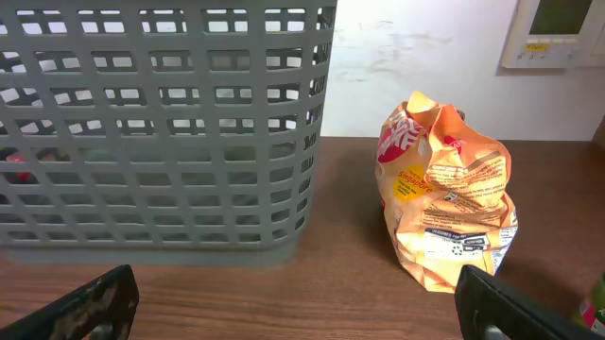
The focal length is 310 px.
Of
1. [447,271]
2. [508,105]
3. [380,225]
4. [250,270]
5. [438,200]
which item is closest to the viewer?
[438,200]

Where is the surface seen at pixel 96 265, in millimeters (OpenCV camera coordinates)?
(-214, 103, 321)

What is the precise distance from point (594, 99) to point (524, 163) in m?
0.198

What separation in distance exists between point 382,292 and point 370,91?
1.291 ft

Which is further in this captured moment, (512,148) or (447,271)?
(512,148)

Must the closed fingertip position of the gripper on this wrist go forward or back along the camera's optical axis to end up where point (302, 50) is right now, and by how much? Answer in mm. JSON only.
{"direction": "forward", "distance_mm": 103}

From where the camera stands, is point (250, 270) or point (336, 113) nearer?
point (250, 270)

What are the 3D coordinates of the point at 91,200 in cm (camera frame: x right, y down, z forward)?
(-18.9, 2.9, 27.6)

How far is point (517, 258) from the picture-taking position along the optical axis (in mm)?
332

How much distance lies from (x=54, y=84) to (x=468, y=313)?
0.257m

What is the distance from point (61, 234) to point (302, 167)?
24.3cm

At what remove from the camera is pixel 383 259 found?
33.1cm

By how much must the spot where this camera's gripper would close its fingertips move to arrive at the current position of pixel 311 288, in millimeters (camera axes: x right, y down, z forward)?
(12, 82, 203)

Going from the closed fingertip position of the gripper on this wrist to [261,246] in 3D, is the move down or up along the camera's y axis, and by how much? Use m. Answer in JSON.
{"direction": "down", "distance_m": 0.041}

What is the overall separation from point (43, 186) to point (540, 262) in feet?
1.596

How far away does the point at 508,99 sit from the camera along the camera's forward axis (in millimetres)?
569

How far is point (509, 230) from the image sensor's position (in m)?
0.264

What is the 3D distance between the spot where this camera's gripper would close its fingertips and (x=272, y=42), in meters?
0.146

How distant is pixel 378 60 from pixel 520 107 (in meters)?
0.288

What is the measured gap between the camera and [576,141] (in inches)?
23.73

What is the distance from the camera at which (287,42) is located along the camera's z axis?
0.190 metres

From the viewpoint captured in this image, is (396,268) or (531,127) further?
(531,127)

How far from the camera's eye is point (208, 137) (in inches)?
8.83

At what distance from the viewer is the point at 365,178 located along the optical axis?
1.564 feet

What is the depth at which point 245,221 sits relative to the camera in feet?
0.916

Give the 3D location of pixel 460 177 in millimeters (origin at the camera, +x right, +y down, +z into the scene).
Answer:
(128, 7, 243)

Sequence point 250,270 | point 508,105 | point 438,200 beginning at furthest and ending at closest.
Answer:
1. point 508,105
2. point 250,270
3. point 438,200
